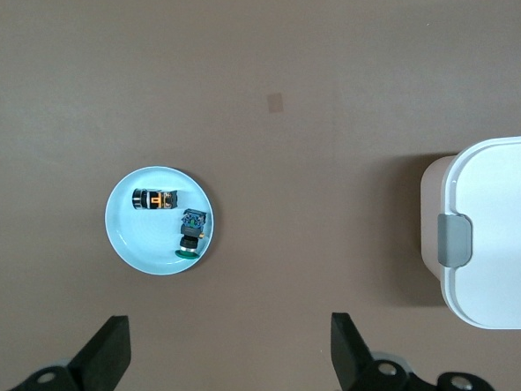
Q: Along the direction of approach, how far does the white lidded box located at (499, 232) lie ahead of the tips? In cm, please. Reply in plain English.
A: The approach-axis offset between the TCP and the white lidded box located at (499, 232) is 24 cm.
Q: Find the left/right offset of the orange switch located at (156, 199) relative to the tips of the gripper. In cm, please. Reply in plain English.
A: The off-center distance of the orange switch located at (156, 199) from the gripper centerline is 15 cm left.
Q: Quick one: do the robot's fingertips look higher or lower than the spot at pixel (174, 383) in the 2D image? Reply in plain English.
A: The robot's fingertips are higher in the 2D image.
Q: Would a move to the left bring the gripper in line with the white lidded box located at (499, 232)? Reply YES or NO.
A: NO
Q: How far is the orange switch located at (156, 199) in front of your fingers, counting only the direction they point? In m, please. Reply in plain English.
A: The forward offset of the orange switch located at (156, 199) from the gripper's fingertips along the approach axis is 0.39 m.
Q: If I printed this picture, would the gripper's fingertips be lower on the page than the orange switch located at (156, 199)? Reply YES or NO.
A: YES.
